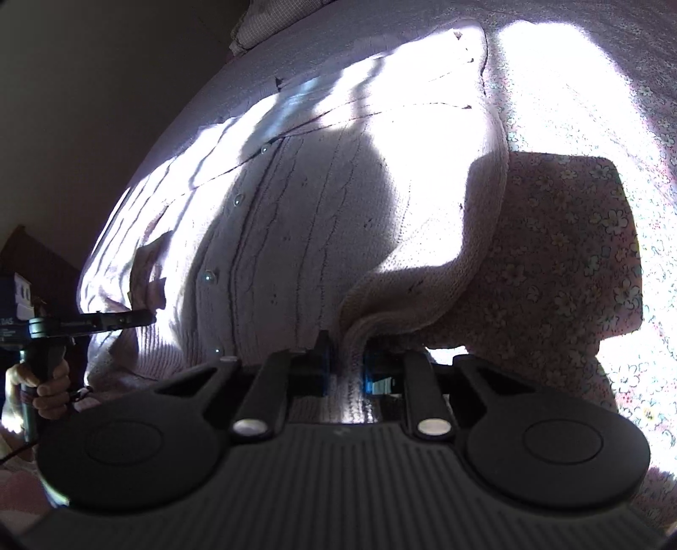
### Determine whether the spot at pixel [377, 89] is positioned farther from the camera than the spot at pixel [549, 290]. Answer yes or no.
Yes

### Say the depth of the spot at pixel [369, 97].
25.0 centimetres

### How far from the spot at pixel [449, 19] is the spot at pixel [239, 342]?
42.4 centimetres

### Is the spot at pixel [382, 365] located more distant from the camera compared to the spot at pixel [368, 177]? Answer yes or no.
No

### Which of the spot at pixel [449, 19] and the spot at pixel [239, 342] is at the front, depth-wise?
The spot at pixel [239, 342]

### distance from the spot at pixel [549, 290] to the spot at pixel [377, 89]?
22.6 centimetres

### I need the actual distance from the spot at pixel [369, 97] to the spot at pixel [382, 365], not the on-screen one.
23.6 centimetres

